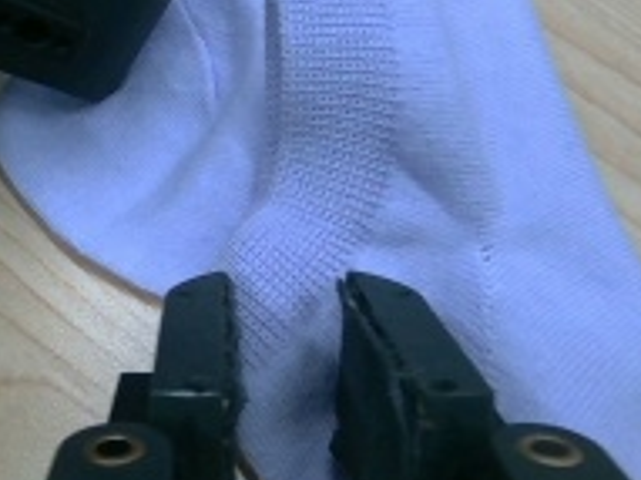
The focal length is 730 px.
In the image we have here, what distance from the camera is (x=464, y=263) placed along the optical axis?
96mm

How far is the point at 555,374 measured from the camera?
9.0cm

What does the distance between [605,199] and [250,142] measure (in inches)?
1.97

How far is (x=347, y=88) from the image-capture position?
0.359ft

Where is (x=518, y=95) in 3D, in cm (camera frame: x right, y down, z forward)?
(3.0, -2.2, 11.8)

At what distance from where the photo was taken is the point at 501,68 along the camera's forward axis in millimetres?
122

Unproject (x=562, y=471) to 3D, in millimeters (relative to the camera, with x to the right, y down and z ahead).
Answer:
(20, 20, 64)

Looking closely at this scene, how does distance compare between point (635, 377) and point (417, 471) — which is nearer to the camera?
point (417, 471)

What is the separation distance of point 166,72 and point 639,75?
0.312 ft

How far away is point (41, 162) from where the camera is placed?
13.0 centimetres

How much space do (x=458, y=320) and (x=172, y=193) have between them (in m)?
0.050

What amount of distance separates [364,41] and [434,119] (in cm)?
1.6

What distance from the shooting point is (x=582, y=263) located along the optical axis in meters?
0.099

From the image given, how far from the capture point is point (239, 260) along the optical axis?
0.312 ft

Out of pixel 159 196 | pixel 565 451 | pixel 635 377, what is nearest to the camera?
pixel 565 451

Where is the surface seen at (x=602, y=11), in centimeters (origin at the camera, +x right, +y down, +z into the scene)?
(6.0, -4.9, 16.9)

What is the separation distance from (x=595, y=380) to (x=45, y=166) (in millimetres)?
97

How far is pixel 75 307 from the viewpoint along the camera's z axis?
11.7 centimetres

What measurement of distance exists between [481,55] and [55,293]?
7.9cm

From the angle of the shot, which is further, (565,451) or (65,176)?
(65,176)

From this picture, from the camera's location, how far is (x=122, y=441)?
0.065 metres

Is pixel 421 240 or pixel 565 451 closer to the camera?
pixel 565 451

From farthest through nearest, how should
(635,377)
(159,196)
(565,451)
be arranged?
(159,196) > (635,377) > (565,451)
